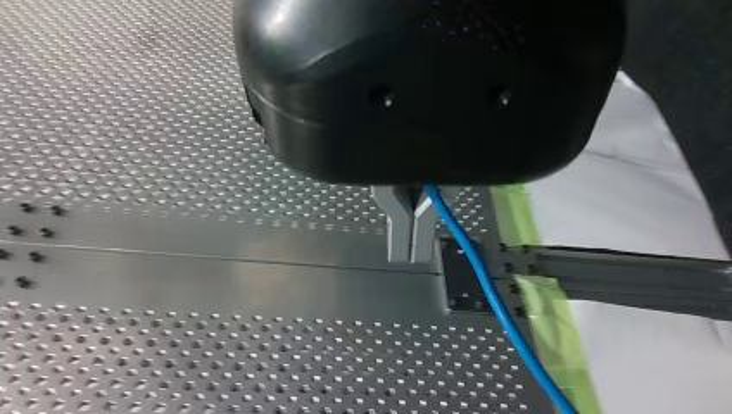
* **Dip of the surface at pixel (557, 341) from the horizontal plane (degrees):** 2
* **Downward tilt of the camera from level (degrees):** 47
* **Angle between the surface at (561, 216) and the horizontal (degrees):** 0
